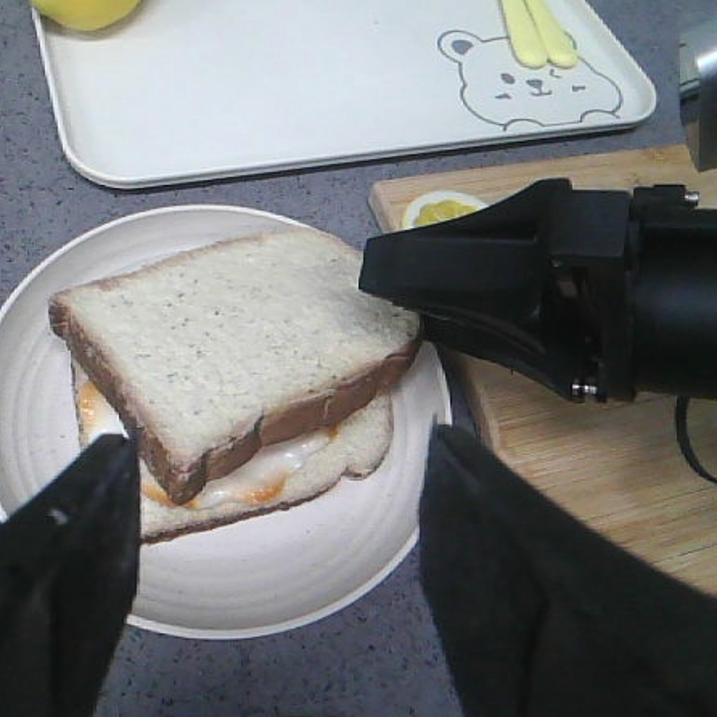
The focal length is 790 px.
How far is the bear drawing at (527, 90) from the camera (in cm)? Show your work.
Real size ≈ 10.3 cm
Opposite edges: (459, 71), (615, 115)
Size in the image = √((615 - 459)² + (115 - 71)²) = 162 px
Distance = focal length · real size / size in the image = 790 · 10.3 / 162 = 50.2 cm
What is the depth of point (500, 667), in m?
0.088
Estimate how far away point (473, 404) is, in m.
0.361
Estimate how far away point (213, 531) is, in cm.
31.8
